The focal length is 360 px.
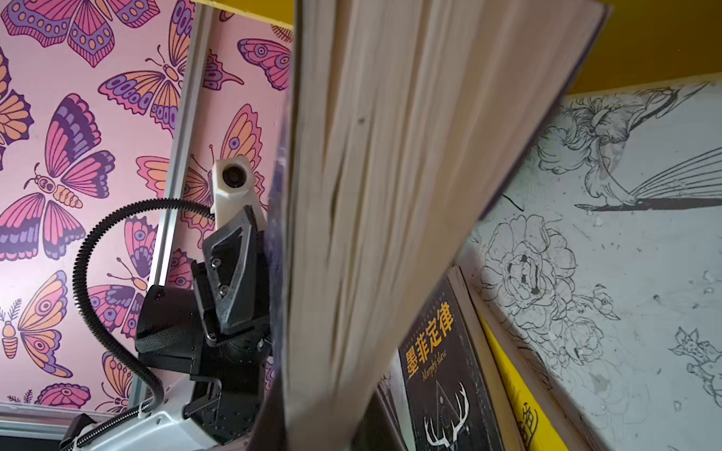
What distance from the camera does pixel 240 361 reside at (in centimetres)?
33.9

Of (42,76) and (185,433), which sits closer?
(185,433)

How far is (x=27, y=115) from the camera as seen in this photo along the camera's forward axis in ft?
1.823

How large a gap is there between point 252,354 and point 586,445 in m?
0.253

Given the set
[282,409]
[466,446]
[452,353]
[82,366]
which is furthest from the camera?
[82,366]

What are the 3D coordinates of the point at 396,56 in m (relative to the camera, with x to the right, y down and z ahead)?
(0.006, -0.026, 0.058)

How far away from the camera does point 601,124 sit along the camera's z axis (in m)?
0.300

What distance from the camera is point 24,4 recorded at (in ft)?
1.675

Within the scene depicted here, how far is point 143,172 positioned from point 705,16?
2.395ft

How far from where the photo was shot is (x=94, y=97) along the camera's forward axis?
22.62 inches

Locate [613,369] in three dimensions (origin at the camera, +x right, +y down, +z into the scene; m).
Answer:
(0.164, 0.086, 0.274)

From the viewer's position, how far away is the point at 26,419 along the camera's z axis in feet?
2.192

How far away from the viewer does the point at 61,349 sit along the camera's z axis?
673 millimetres

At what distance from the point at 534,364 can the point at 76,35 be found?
2.572 feet

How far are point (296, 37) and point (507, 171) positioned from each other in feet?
0.148

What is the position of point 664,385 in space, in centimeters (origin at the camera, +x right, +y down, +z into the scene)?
(17.4, 8.5, 24.7)

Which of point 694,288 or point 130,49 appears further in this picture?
point 130,49

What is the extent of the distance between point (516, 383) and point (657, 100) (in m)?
0.222

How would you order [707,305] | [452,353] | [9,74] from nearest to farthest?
[707,305]
[452,353]
[9,74]

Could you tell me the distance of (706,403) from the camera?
22.8 cm

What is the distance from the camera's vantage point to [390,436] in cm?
7.6

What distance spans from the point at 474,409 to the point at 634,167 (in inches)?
8.51
